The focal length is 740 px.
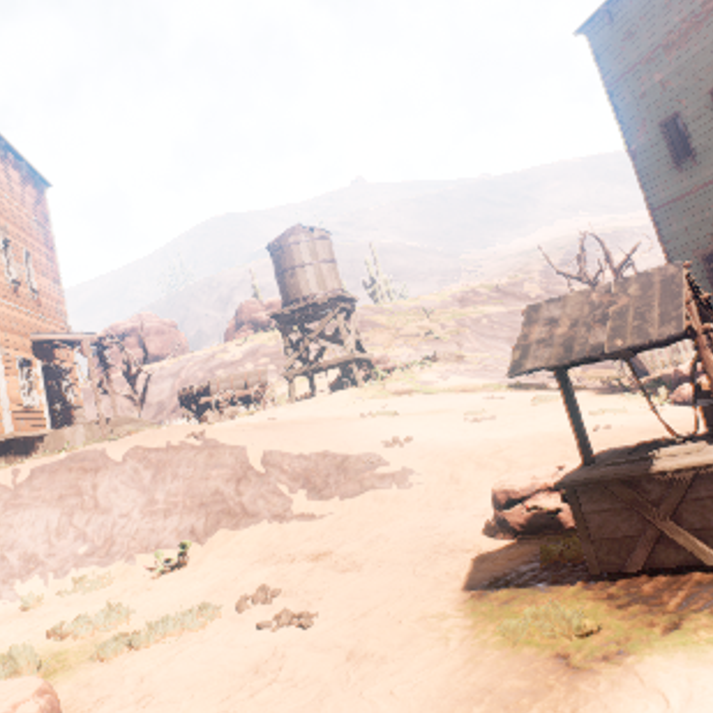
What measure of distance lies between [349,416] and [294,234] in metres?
9.68

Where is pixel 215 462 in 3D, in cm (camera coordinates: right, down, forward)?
(-285, 201, 1520)

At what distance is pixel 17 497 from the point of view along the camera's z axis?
1534 centimetres

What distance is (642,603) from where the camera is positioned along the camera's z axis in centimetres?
590

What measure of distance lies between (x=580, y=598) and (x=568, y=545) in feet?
5.01

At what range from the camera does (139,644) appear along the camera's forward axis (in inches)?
326

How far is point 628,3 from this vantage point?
20.0m

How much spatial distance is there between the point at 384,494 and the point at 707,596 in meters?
8.09

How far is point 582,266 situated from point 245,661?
2591cm

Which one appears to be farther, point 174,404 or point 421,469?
point 174,404

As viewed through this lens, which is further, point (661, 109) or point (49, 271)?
point (49, 271)

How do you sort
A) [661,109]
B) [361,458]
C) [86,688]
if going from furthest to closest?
[661,109]
[361,458]
[86,688]

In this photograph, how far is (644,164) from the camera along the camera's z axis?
21.3 meters

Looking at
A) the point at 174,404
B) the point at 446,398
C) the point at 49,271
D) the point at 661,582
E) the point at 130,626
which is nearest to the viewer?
the point at 661,582

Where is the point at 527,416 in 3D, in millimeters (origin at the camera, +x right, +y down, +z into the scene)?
(3877, 1238, 17541)

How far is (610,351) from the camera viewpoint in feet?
19.9

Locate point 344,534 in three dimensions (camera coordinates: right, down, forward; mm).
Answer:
(-209, 2642, 12018)

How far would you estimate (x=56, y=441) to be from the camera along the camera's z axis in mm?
23894

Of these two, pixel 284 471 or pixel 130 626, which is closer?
pixel 130 626

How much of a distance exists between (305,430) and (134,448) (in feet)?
12.5

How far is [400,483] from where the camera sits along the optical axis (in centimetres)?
1363

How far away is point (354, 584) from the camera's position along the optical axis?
339 inches

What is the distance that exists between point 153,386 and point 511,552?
40.4 m
